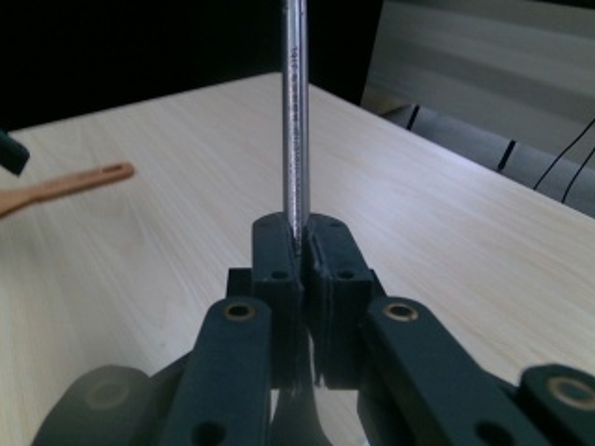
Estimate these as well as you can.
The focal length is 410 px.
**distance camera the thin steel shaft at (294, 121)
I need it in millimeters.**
Approx. 104 mm.

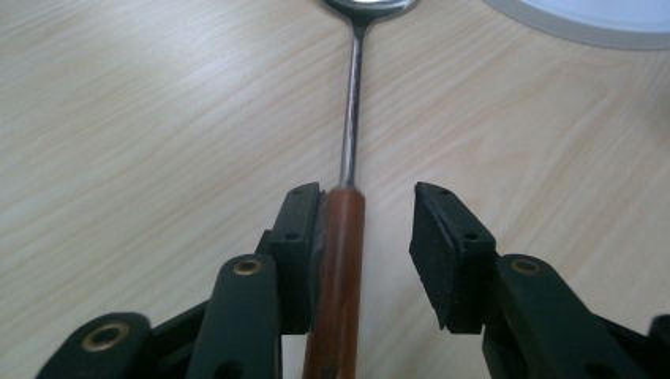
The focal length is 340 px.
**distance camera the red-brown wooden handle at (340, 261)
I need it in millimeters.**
Approx. 123 mm.

